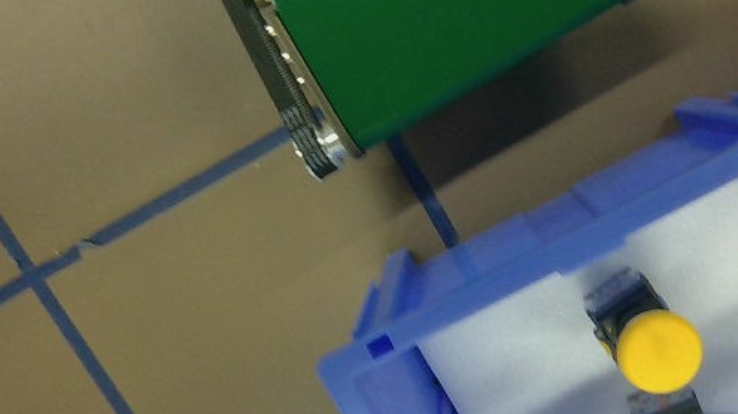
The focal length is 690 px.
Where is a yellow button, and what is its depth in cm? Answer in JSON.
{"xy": [658, 347], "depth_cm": 31.0}
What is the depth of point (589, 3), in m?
0.33
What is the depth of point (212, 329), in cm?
43.4
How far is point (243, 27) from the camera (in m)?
0.35
